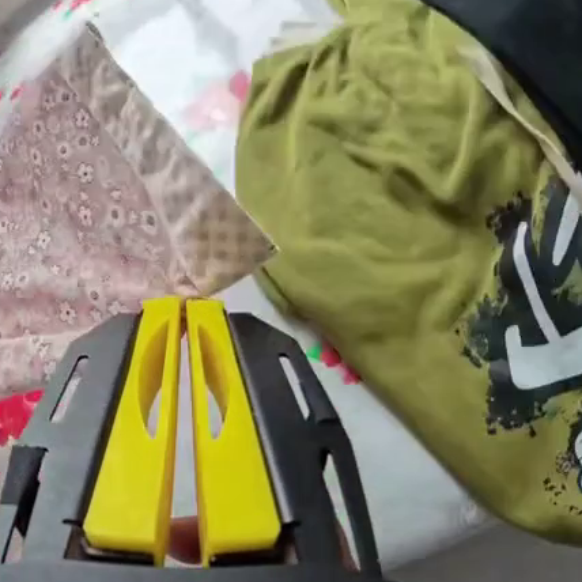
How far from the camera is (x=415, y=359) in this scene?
1.039 feet

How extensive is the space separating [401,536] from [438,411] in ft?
0.340

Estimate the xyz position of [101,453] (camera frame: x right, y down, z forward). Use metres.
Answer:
(-0.036, 0.032, 0.064)

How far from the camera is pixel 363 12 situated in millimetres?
444

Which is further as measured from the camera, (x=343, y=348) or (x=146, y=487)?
(x=343, y=348)

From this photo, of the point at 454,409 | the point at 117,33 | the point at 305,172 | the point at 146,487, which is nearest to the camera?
the point at 146,487

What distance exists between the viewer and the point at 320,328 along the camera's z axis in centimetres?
34.3

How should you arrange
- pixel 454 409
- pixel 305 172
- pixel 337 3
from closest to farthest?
pixel 454 409 < pixel 305 172 < pixel 337 3

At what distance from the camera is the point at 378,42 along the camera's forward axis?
40.4cm

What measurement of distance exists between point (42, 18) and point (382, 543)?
167.8cm

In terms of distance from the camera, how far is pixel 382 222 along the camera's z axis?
1.236 ft

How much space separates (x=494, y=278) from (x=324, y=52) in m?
0.335

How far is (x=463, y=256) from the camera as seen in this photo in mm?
341

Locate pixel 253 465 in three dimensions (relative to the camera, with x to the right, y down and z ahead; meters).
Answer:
(-0.006, 0.034, 0.071)

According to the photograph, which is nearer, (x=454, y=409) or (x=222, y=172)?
(x=454, y=409)

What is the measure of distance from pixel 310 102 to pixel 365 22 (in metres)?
0.136

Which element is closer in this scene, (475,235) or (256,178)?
(475,235)

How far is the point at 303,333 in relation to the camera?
36.1 centimetres

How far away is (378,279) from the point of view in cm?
34.8

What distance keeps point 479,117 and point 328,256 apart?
0.611 ft

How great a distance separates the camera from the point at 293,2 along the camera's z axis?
58.5 cm

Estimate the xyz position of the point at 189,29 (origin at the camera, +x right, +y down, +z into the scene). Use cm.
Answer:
(-15.9, -51.3, 63.6)

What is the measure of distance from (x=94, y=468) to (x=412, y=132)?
1.301ft
